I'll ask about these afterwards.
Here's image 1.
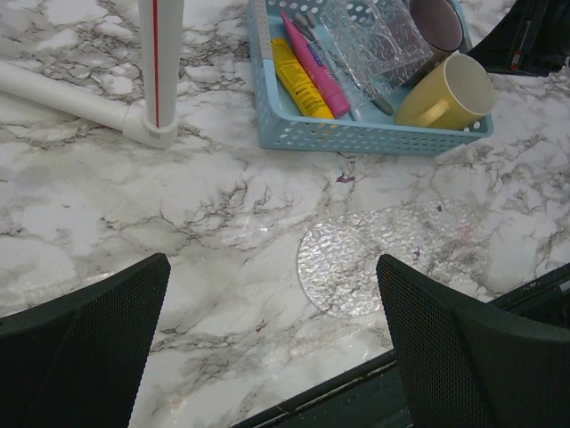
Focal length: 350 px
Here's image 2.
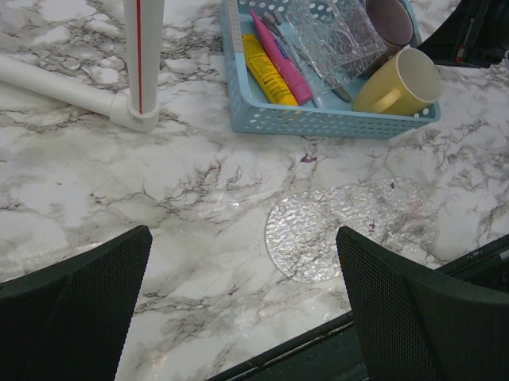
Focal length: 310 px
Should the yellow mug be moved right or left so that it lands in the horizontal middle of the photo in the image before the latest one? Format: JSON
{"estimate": "left"}
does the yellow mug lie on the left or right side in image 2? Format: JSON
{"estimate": "right"}
